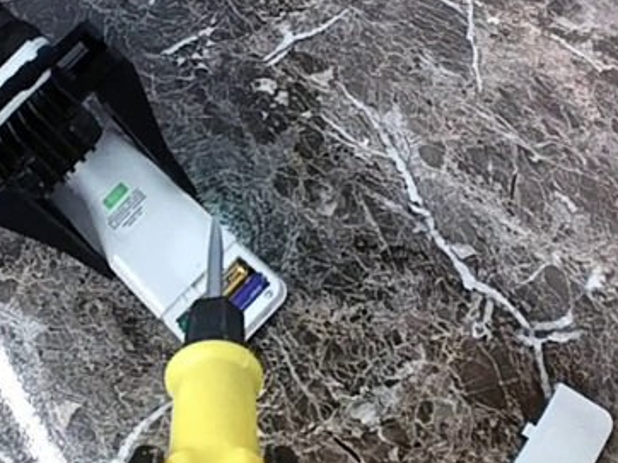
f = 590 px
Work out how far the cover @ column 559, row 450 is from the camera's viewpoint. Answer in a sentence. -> The depth at the cover @ column 559, row 450 is 24.5 cm.
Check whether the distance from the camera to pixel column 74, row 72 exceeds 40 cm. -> No
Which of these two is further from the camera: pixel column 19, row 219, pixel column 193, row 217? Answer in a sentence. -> Ranking pixel column 19, row 219 and pixel column 193, row 217 by depth, the farther comes out as pixel column 193, row 217.
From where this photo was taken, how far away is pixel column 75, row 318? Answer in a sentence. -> From the lens, pixel column 75, row 318 is about 29.8 cm away.
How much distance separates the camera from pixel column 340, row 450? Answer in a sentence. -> The picture puts pixel column 340, row 450 at a depth of 26.3 cm.
